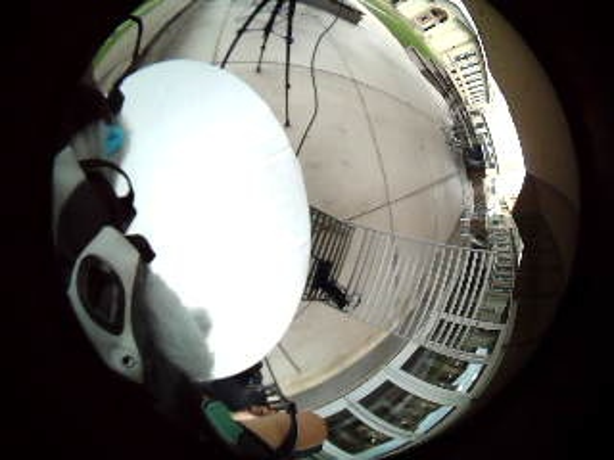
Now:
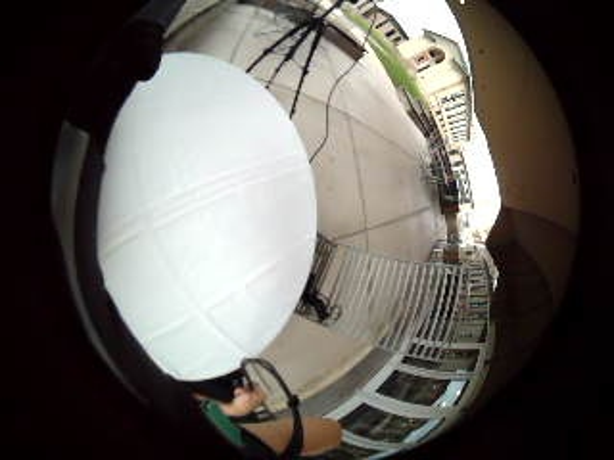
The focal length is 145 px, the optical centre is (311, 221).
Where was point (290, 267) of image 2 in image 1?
[281, 278]
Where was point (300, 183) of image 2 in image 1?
[279, 175]
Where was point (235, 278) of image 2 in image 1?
[220, 296]
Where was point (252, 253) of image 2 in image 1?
[232, 270]
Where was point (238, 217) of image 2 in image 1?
[209, 233]
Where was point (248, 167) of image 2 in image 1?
[210, 172]
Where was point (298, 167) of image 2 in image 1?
[274, 155]
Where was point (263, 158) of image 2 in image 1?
[227, 154]
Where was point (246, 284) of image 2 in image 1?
[233, 301]
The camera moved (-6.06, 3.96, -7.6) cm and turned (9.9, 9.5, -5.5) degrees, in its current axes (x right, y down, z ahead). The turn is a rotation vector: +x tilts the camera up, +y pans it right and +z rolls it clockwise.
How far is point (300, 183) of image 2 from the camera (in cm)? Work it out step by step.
Match in image 1: (279, 175)
Lens distortion: small
Without the rotation = (279, 175) rotated by (-9.9, -9.5, 5.5) degrees = (258, 196)
Shift in x = 258 - 300 = -42 px
Pixels from centre = 258 - 311 = -53 px
Depth = (focal length * move right - pixels from centre * move ahead) / shift = (145 * (-6.06) - (-53) * (-7.6)) / (-42) = (-878.7 - 402.8) / (-42) = -1281.5 / (-42) = 30.5 cm
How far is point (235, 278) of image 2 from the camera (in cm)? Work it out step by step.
Match in image 1: (220, 296)
Lens distortion: too large to triangulate
Depth by eye ≈ 22.3 cm
